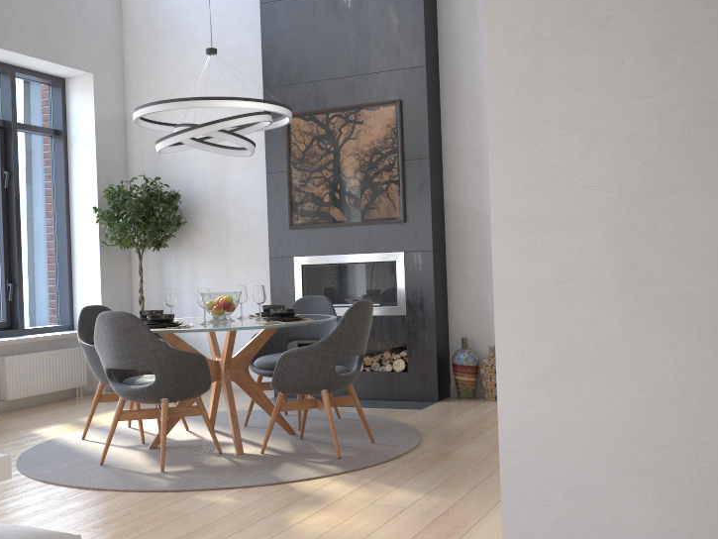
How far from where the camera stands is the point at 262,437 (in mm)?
5680

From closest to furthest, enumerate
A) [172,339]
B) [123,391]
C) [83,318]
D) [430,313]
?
[123,391]
[172,339]
[83,318]
[430,313]

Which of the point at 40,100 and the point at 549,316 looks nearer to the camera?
the point at 549,316

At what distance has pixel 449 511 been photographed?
3828 millimetres

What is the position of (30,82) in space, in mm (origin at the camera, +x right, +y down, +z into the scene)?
(-3045, -1729, 8113)

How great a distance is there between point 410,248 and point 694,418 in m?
5.10

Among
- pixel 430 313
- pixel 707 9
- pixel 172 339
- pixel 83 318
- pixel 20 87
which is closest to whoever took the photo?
pixel 707 9

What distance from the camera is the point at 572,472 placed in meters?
2.10

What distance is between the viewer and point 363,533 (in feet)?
11.7

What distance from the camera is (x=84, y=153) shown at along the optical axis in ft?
27.1

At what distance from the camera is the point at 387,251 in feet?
23.4

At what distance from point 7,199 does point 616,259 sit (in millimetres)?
6841

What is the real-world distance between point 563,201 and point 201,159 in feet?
21.4

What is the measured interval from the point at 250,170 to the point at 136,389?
11.6 feet

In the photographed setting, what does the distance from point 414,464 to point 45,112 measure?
213 inches

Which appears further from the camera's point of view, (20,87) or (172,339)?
(20,87)

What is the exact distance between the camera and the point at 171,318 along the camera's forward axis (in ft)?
16.7

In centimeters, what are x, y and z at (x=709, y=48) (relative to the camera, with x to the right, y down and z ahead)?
(78, -49, 197)

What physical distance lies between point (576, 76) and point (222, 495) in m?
2.90

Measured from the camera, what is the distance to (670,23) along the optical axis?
1997 mm

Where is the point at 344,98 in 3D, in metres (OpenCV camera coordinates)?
(-0.12, -1.42, 7.28)

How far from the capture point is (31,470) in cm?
493
